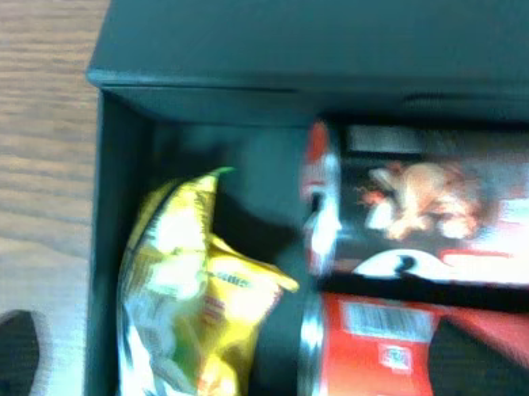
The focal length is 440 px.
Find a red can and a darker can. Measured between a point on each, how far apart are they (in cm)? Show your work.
Red can: at (366, 335), depth ≈ 16.4 cm
Darker can: at (445, 205), depth ≈ 15.8 cm
Offset in the image plane ≈ 5.6 cm
Depth offset = 16.4 - 15.8 = 0.6 cm
Total distance = √(offset in the image plane² + depth offset²) = √(5.6² + 0.6²) = 5.6 cm
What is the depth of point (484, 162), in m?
0.16
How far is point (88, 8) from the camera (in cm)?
25.3
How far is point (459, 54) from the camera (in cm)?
15.1
